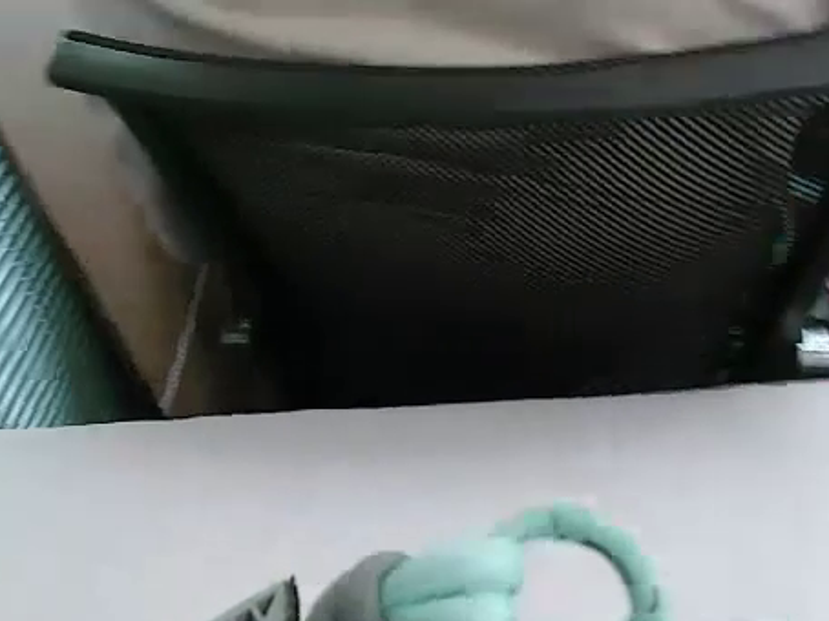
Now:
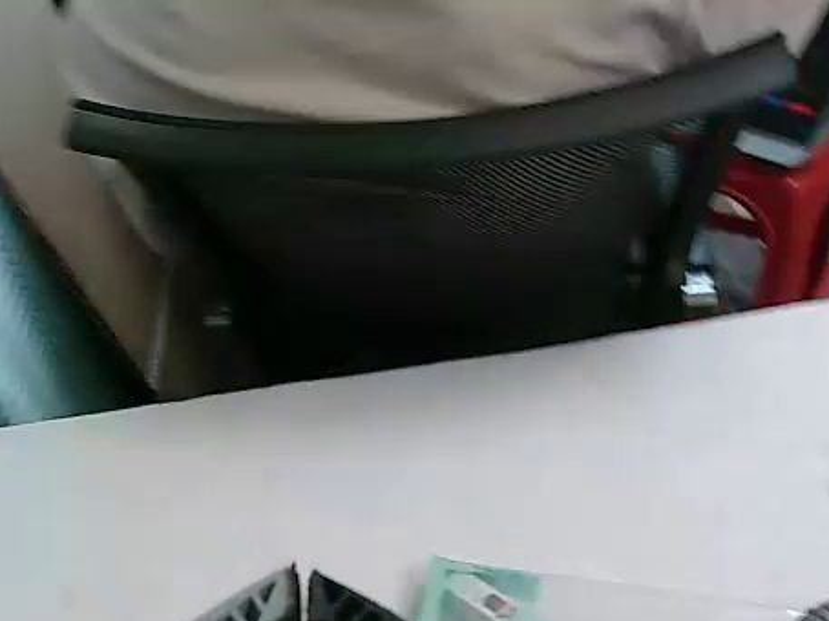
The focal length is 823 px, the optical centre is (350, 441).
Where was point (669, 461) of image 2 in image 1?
[824, 565]
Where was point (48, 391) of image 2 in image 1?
[49, 408]
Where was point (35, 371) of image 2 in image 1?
[36, 385]
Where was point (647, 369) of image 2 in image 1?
[785, 436]
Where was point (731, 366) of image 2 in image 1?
out of view
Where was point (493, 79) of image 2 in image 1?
[617, 18]
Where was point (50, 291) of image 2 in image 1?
[64, 300]
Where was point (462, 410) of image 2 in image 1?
[530, 467]
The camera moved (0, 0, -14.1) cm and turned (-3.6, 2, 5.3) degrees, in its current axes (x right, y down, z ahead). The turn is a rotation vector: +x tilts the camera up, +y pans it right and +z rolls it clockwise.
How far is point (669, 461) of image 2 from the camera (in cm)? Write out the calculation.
Same point in image 1: (824, 565)
Lens distortion: small
Corrected for the turn = (824, 565) rotated by (3.6, -2, -5.3) degrees = (791, 469)
Shift in x = 791 - 669 = 122 px
Pixels from centre = 791 - 350 = 441 px
Depth = (focal length * move right - pixels from centre * move ahead) / shift = (823 * 0 - 441 * (-14.1)) / 122 = (0 - (-6218.1)) / 122 = 6218.1 / 122 = 51.0 cm
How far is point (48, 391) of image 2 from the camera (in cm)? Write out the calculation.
Same point in image 1: (49, 408)
Lens distortion: small
Corrected for the turn = (49, 408) rotated by (3.6, -2, -5.3) degrees = (11, 385)
Shift in x = 11 - 48 = -37 px
Pixels from centre = 11 - 350 = -339 px
Depth = (focal length * move right - pixels from centre * move ahead) / shift = (823 * 0 - (-339) * (-14.1)) / (-37) = (0 - 4779.9) / (-37) = -4779.9 / (-37) = 129.2 cm
